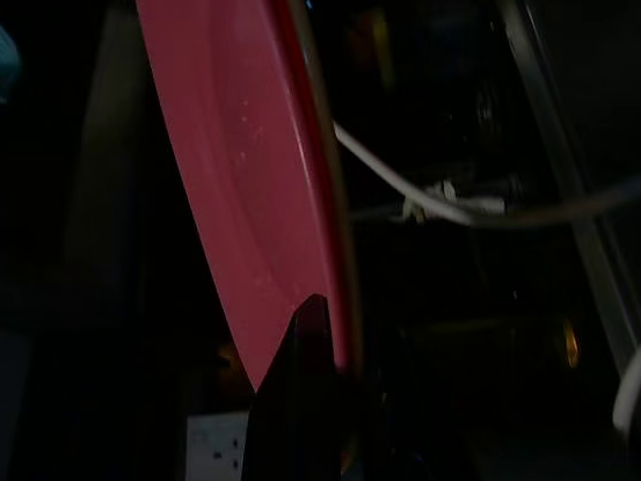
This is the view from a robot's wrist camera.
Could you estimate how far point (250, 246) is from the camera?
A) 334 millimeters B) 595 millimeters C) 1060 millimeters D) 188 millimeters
D

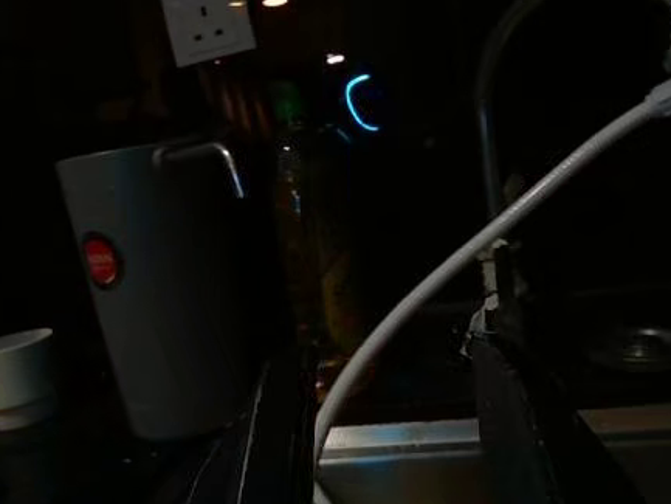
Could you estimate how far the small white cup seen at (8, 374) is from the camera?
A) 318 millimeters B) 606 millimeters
B

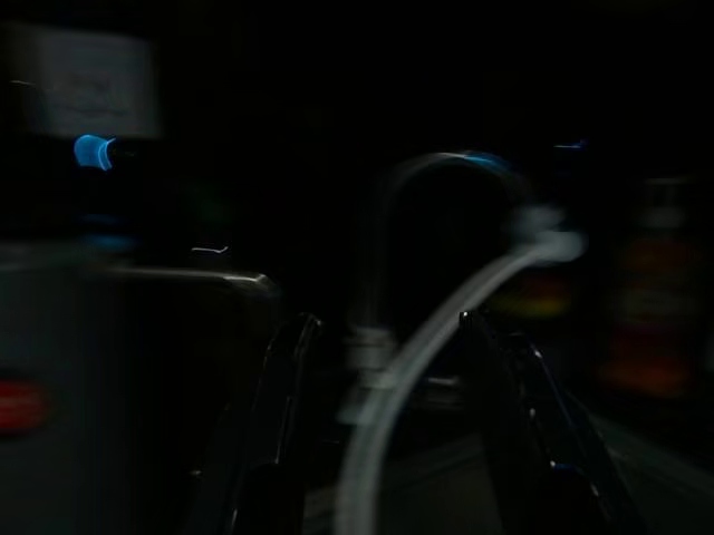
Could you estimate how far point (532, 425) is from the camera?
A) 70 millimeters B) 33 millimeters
A

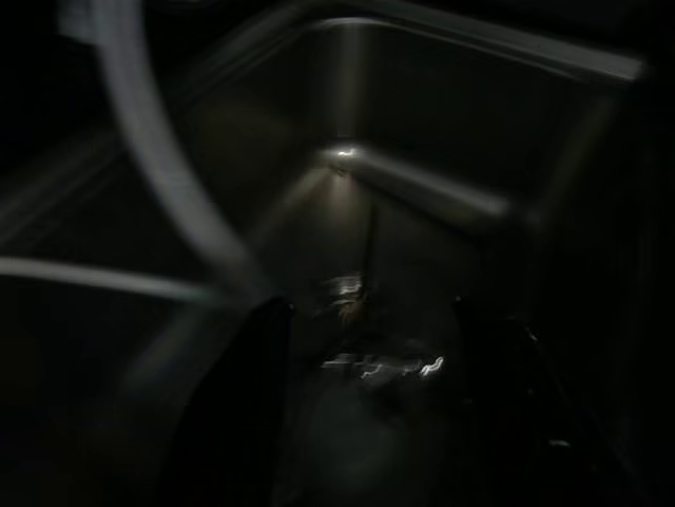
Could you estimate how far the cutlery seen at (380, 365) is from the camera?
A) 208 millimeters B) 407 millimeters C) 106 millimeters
B

